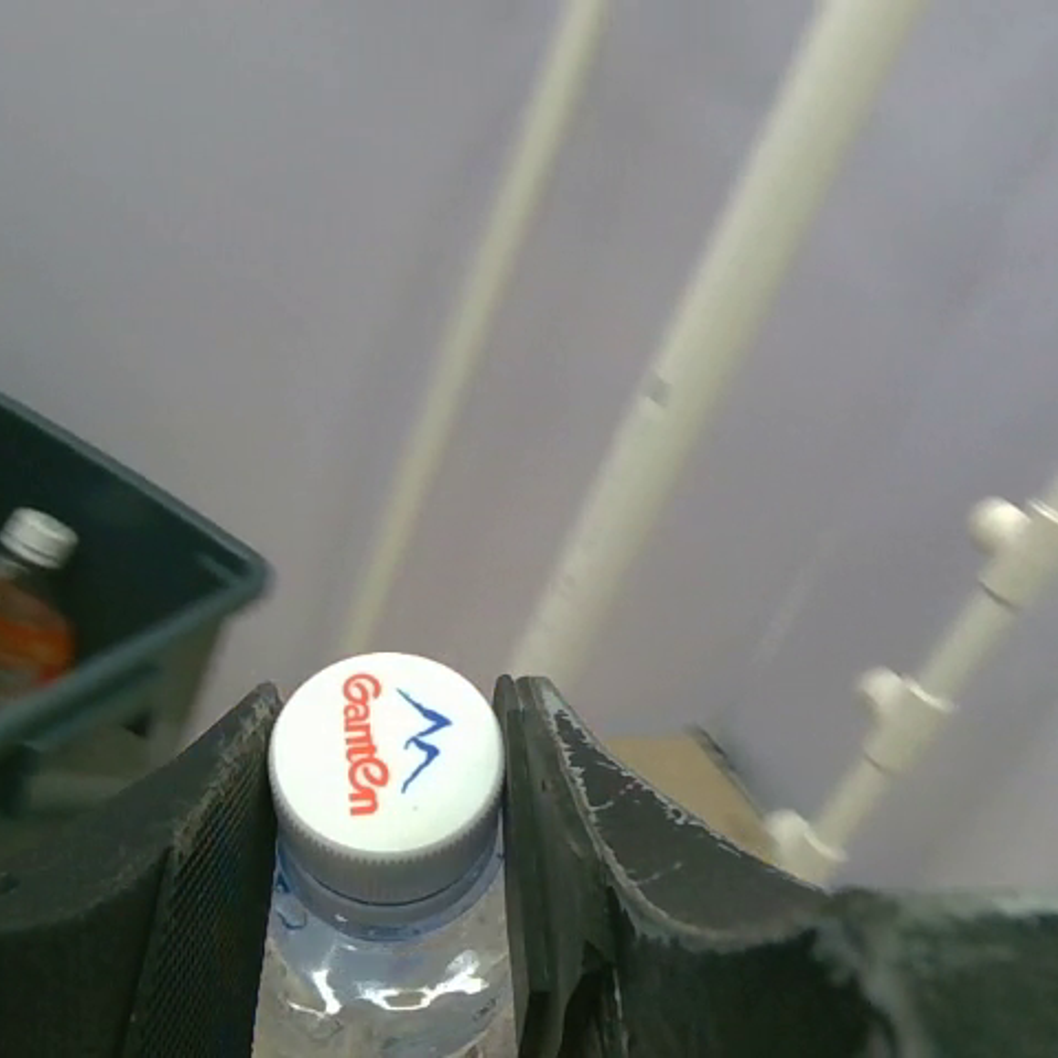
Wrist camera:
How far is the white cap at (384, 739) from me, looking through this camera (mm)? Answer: Close to 113 mm.
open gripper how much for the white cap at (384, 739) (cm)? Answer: Around 2.6 cm, I'd say.
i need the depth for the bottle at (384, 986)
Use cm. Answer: Roughly 11.8 cm from the viewpoint.
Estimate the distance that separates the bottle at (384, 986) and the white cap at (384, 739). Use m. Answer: roughly 0.032 m
